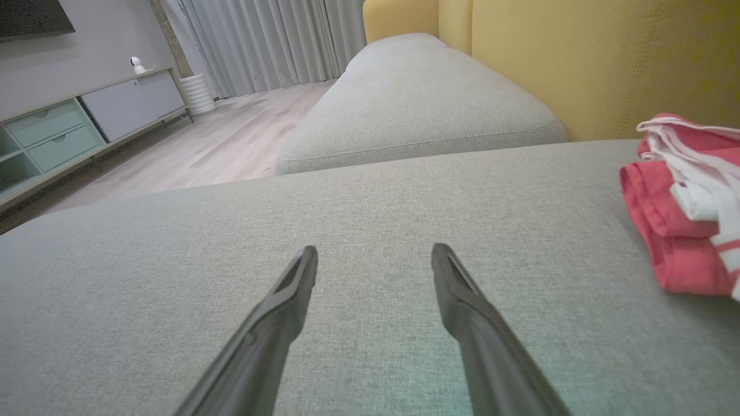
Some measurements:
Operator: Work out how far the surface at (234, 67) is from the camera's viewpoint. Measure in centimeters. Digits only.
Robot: 327.2
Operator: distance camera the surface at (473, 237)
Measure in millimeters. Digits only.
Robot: 203
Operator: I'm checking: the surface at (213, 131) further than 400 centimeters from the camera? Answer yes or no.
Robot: No
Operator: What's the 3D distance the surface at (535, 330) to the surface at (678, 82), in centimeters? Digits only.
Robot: 47.6
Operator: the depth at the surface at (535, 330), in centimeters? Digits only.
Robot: 14.4
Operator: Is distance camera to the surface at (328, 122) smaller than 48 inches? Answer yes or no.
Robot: Yes
